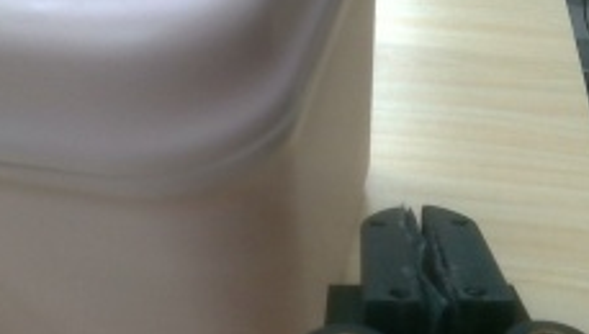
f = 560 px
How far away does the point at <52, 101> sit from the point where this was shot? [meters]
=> about 0.098 meters
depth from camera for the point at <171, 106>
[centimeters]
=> about 9.6 centimeters
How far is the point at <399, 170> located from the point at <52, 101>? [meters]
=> about 0.199 meters
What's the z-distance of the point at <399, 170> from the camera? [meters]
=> about 0.275 meters
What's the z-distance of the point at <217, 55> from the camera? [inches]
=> about 3.8 inches
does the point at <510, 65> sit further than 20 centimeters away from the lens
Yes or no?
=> yes
